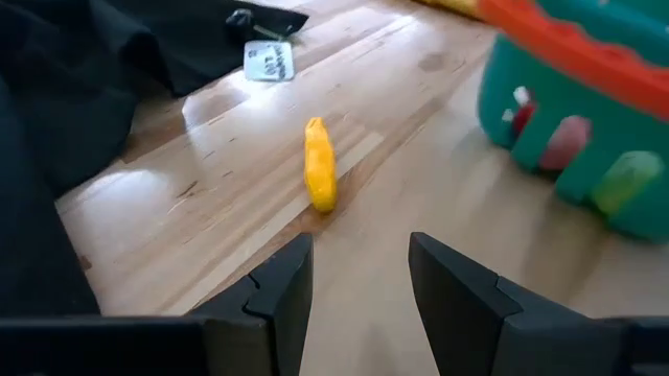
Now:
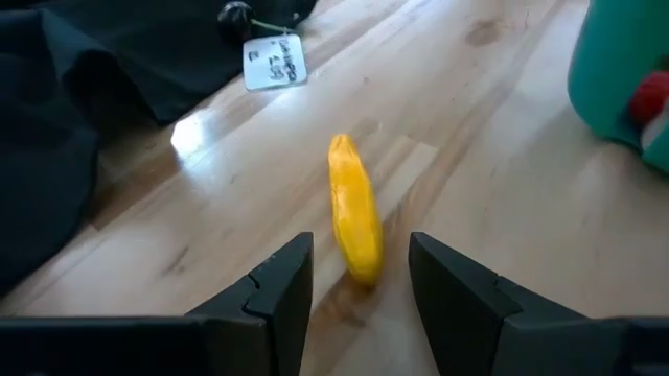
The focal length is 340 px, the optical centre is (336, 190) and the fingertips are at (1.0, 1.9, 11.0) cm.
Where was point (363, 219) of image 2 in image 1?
[325, 170]
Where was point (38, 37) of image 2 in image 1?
[85, 15]
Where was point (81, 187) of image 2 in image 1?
[118, 132]
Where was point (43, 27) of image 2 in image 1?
[92, 8]
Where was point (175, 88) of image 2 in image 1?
[188, 70]
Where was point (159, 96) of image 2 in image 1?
[177, 74]
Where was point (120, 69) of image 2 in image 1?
[159, 50]
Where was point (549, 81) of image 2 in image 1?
[469, 103]
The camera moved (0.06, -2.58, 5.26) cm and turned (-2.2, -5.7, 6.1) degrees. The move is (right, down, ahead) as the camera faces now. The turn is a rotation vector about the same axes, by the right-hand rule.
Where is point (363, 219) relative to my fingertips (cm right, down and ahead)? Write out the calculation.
Same point in image 1: (325, 170)
Lens distortion: small
Without the rotation = (325, 170) rotated by (2.2, 5.7, -6.1) degrees = (356, 156)
Disparity in y = 156 - 219 = -63 px
Pixels from centre = 156 - 190 = -34 px
Depth = (focal length * move down - pixels from centre * move ahead) / disparity = (340 * (-2.58) - (-34) * 5.26) / (-63) = (-877.2 - (-178.84)) / (-63) = -698.36 / (-63) = 11.1 cm
Right of the camera = (x - centre x) * depth / focal length = (363 - 336) * 11.1 / 340 = 0.9 cm
Down from the camera = (y - centre y) * depth / focal length = (219 - 190) * 11.1 / 340 = 0.9 cm
Offset = (right, down, depth) - fingertips = (0.9, 0.9, 11.1) - (1.0, 1.9, 11.0) = (-0.1, -1.0, 0.1) cm
If I closed now, would that point be between the fingertips? yes
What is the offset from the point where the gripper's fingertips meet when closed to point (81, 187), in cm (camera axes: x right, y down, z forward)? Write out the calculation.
Same point in image 1: (118, 132)
Lens distortion: small
Without the rotation = (118, 132) rotated by (2.2, 5.7, -6.1) degrees = (157, 143)
Disparity in x = 157 - 81 = 76 px
Pixels from centre = 157 - 336 = -179 px
Depth = (focal length * move right - pixels from centre * move ahead) / disparity = (340 * 0.06 - (-179) * 5.26) / 76 = (20.4 - (-941.54)) / 76 = 961.94 / 76 = 12.7 cm
Right of the camera: about -9.7 cm
Down from the camera: about -0.1 cm
Offset = (right, down, depth) - fingertips = (-9.7, -0.1, 12.7) - (1.0, 1.9, 11.0) = (-10.7, -2.0, 1.7) cm
If I closed now, would that point be between the fingertips? no
